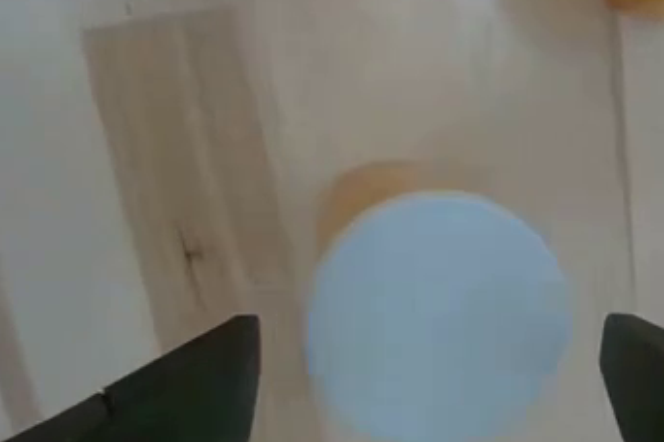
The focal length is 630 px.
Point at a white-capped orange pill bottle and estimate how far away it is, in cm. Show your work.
Location: (433, 322)
Opposite edges: (310, 294), (570, 327)
Apparent span = sqrt((570 - 310)^2 + (327 - 294)^2) = 262 px
Actual span: about 4.4 cm
Distance from the camera = focal length * actual span / apparent span = 630 * 4.4 / 262 = 10.6 cm
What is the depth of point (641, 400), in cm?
9.3
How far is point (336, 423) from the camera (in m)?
0.180
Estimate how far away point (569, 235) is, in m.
0.175
